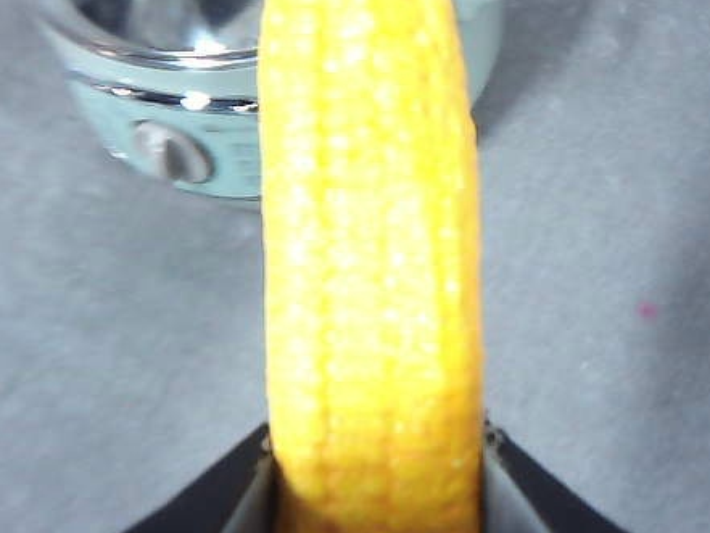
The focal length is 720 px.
straight-line distance the corn at (x=371, y=239) to the point at (x=288, y=118) (centimetres): 2.2
more distant of the corn at (x=371, y=239) / the point at (x=173, y=398): point at (x=173, y=398)
the point at (x=24, y=503) ↔ the point at (x=309, y=303) distance (centimetres): 34.2
d_depth(the point at (x=24, y=503), the point at (x=288, y=118)) (centimetres): 27.4
the point at (x=245, y=392)–the point at (x=173, y=398) distance (centimetres): 4.0
